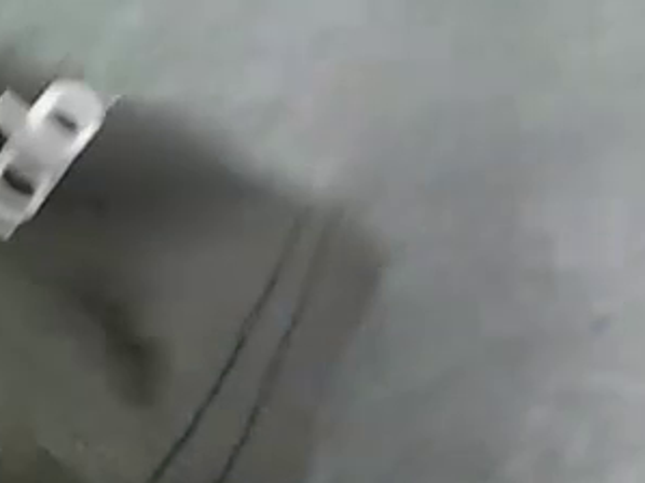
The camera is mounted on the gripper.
From the camera's viewpoint, the farther of the spot at pixel x=1, y=3 and the spot at pixel x=495, y=149 is the spot at pixel x=495, y=149.
The depth at the spot at pixel x=11, y=404 is 6.1 inches.
In the real scene, the spot at pixel x=492, y=218 and the spot at pixel x=357, y=229 are separated by 1.6 inches, point to point.
Measured in 3D, the distance from the spot at pixel x=495, y=149 to the spot at pixel x=1, y=3 is 5.2 inches.
The distance from the spot at pixel x=378, y=195 to the spot at pixel x=11, y=404 is 4.8 inches.
In camera coordinates, the spot at pixel x=460, y=255 has a depth of 10.3 inches.
Along the camera's viewing axis, the spot at pixel x=378, y=195 is 9.9 inches out.
